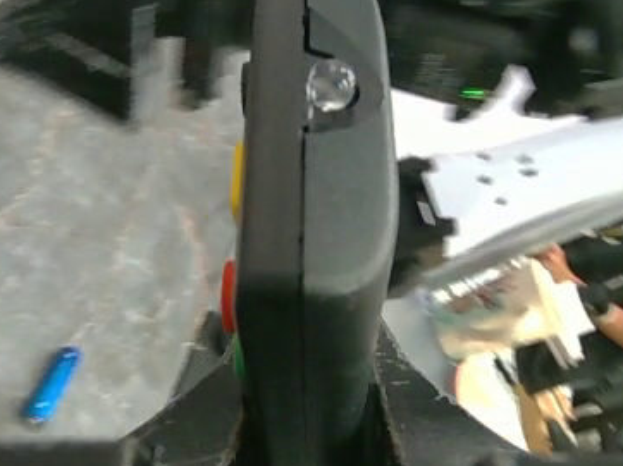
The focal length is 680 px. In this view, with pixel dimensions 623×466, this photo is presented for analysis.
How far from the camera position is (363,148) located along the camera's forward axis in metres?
0.060

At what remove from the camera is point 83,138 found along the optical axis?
1.376ft

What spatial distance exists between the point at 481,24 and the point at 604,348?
4.849 feet

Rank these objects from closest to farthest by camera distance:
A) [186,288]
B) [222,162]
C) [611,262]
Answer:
[186,288], [222,162], [611,262]

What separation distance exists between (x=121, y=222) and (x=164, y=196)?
0.055 metres

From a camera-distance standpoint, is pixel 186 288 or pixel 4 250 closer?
pixel 4 250

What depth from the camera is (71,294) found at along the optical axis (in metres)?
0.359

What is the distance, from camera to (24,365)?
1.039ft

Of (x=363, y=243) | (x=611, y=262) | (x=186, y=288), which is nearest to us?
(x=363, y=243)

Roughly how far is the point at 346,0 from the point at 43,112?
37.0 centimetres

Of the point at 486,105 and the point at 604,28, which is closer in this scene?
the point at 604,28

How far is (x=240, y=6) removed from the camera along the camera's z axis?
0.236 meters

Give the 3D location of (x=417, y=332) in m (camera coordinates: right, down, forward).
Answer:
(0.122, 0.115, 0.777)

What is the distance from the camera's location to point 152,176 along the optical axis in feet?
1.524

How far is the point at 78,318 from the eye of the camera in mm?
356

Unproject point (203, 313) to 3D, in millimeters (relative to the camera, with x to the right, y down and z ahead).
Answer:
(-72, 54, 452)

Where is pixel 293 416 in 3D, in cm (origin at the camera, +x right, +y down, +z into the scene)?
(-0.2, 1.9, 7.1)

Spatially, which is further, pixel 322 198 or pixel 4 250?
pixel 4 250

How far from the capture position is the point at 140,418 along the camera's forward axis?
365mm

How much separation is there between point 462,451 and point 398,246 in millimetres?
369

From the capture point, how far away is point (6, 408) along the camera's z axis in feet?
0.985

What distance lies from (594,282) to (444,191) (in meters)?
1.121

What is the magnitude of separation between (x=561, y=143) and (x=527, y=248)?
387 millimetres
